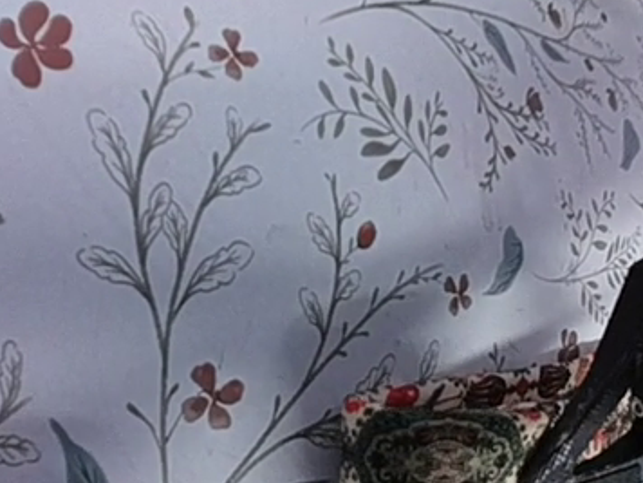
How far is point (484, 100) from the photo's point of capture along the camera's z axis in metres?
0.197

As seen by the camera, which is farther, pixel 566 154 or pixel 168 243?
pixel 566 154

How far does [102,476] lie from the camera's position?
0.107 metres

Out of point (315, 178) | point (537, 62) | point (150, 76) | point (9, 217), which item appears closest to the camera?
point (9, 217)

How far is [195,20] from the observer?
0.432ft

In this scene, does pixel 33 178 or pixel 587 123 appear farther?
pixel 587 123

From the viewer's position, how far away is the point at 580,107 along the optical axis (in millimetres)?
242

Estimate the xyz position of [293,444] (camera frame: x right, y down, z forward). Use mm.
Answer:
(-7, 46, 135)

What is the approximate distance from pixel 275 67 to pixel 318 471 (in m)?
0.096

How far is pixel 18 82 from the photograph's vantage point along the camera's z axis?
106mm

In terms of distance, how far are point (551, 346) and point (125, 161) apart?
158 millimetres

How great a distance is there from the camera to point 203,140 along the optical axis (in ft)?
0.427

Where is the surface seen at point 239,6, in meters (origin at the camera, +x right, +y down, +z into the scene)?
(-0.020, -0.056, 0.139)

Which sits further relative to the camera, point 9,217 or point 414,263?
point 414,263

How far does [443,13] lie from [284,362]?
12.3 cm

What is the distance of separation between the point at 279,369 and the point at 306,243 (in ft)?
0.099

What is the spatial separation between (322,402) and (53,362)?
0.064m

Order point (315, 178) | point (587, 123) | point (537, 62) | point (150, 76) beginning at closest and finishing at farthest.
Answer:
point (150, 76) < point (315, 178) < point (537, 62) < point (587, 123)

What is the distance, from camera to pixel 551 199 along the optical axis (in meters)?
0.217

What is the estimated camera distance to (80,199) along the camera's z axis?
0.367 feet

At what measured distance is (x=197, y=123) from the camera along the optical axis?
0.129 m

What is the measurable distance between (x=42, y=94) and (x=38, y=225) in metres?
0.025

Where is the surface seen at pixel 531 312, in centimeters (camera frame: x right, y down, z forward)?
(7.2, 2.4, 20.1)
